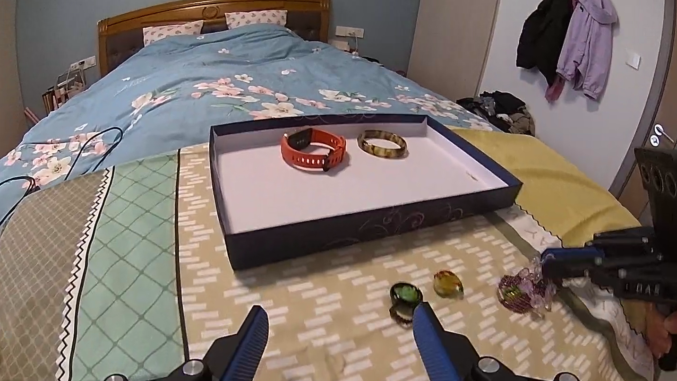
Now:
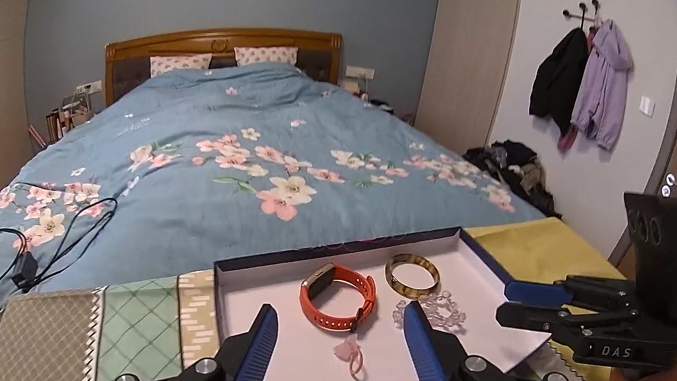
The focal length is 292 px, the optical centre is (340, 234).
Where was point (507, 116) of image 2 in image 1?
[495, 70]
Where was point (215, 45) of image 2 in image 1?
[206, 12]
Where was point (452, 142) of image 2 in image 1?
[440, 91]
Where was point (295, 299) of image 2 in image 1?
[277, 154]
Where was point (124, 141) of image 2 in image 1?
[124, 96]
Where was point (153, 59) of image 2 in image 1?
[146, 29]
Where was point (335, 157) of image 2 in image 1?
[322, 94]
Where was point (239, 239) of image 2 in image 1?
hidden
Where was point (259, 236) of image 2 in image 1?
hidden
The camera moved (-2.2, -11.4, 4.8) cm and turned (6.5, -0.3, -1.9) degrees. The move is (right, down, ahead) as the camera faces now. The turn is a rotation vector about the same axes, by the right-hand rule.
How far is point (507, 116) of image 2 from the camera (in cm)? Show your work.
Same point in image 1: (495, 70)
Lens distortion: too large to triangulate
Estimated depth ≈ 162.8 cm
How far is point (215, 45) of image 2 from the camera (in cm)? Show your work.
Same point in image 1: (206, 12)
Lens distortion: too large to triangulate
Estimated depth ≈ 156.8 cm
